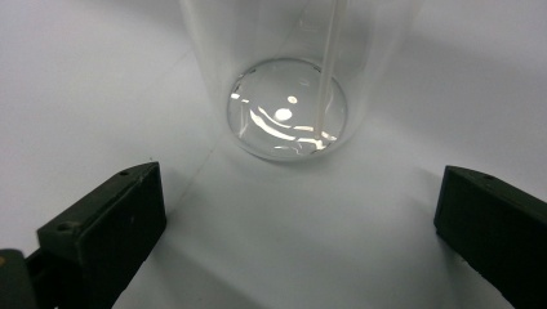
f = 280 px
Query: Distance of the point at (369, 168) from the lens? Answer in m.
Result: About 0.104 m.
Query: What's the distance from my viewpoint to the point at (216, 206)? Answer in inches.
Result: About 3.8 in.
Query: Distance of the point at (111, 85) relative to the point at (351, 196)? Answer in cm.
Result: About 10.8 cm.
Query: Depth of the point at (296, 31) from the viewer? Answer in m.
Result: About 0.135 m.
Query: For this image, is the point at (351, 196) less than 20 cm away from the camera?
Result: Yes.
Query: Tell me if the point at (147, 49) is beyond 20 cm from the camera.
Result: No.
